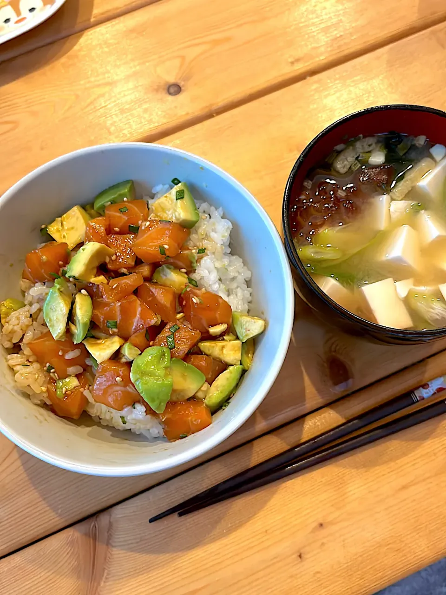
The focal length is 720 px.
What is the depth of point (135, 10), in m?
0.513
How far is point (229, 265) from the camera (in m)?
0.439
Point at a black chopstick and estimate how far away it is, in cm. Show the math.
Position in the image: (301, 450)
Endpoints: (148, 521), (434, 380)
Size in pixels = √((434 - 148)² + (521 - 380)²) = 319 px
True size ≈ 19.5 cm
Depth = focal length · true size / size in pixels = 720 · 19.5 / 319 = 44.0 cm
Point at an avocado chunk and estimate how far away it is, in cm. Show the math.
Position in the image: (153, 376)
Endpoints: (150, 347), (156, 412)
Size in pixels = √((156 - 150)² + (412 - 347)²) = 65 px
True size ≈ 3.5 cm
Depth = focal length · true size / size in pixels = 720 · 3.5 / 65 = 38.8 cm
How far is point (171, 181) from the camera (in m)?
0.437
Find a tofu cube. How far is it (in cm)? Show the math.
Position in the image: (385, 305)
Endpoints: (368, 285), (406, 327)
Size in pixels = √((406 - 368)² + (327 - 285)²) = 57 px
True size ≈ 3.3 cm
Depth = focal length · true size / size in pixels = 720 · 3.3 / 57 = 41.7 cm
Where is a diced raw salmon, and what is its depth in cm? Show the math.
Position in the image: (57, 353)
Endpoints: (27, 343), (86, 365)
Size in pixels = √((86 - 27)² + (365 - 343)²) = 63 px
True size ≈ 3.6 cm
Depth = focal length · true size / size in pixels = 720 · 3.6 / 63 = 41.1 cm
